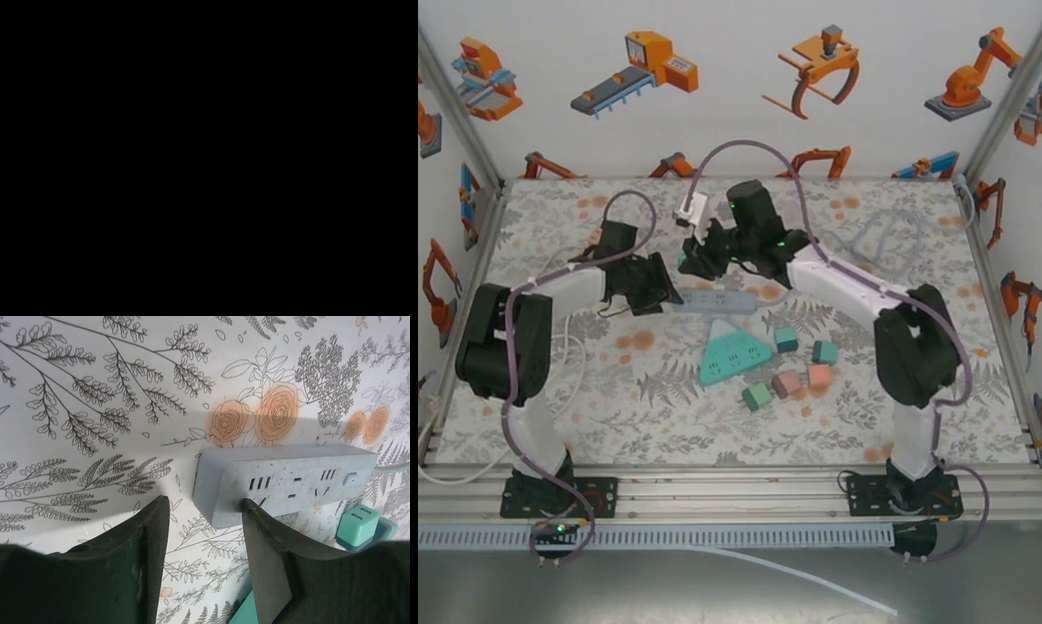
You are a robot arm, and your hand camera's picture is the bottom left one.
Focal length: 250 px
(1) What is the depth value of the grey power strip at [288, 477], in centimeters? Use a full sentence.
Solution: From where the picture was taken, the grey power strip at [288, 477] is about 16.2 centimeters away.
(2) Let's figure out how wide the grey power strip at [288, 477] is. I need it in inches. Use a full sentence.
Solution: To grasp the grey power strip at [288, 477], the gripper must open about 1.9 inches.
